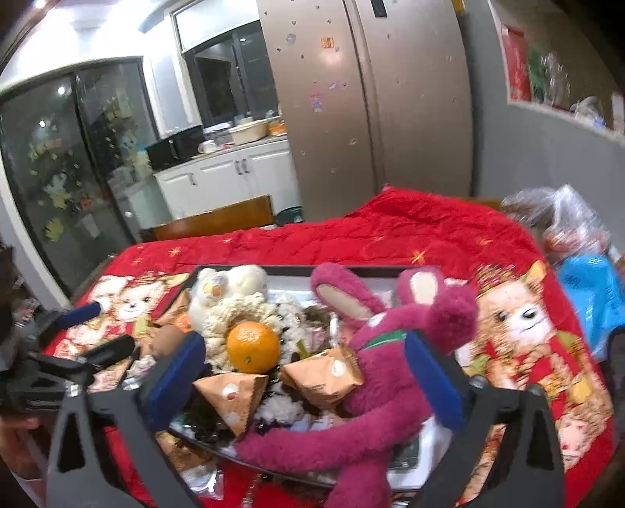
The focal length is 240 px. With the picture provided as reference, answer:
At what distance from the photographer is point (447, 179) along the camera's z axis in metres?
0.970

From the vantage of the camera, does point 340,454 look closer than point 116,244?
Yes

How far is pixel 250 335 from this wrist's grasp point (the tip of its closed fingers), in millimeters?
49

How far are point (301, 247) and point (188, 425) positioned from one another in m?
0.295

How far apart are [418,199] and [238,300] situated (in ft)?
1.093

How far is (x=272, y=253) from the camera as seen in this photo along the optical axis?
377 mm

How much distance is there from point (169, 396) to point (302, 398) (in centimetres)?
10.7

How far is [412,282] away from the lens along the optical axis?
20.8 cm

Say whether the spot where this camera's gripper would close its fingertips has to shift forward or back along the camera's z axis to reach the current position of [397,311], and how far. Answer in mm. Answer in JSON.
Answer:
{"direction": "forward", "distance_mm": 27}

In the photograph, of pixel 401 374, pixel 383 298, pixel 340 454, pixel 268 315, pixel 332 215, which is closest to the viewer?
pixel 340 454

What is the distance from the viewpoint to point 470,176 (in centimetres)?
92.3

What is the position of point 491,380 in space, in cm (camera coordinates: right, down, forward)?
(16.9, 10.8, 14.8)

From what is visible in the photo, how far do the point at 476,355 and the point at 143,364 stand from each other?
0.318 m

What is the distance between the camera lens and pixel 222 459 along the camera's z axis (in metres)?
0.130

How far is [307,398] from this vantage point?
14.0cm

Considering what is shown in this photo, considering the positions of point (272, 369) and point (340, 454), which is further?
point (272, 369)

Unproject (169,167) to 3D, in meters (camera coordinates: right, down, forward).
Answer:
(-1.153, -0.798, 1.679)

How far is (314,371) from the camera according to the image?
0.140 meters

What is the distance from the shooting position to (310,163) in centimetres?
110.2

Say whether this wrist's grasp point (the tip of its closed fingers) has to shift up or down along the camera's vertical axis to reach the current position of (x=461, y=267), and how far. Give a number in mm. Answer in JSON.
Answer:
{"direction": "up", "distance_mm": 29}

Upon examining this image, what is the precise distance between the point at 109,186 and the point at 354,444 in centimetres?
211.8

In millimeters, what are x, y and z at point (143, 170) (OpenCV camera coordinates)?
(-1522, -857, 1756)

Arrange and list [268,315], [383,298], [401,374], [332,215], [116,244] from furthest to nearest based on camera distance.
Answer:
[116,244], [332,215], [383,298], [268,315], [401,374]

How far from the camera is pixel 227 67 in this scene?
1.506 metres

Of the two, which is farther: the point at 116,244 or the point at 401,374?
the point at 116,244

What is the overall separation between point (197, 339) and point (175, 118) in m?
2.453

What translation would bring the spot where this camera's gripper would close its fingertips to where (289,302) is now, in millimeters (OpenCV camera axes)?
(-16, 1, 88)
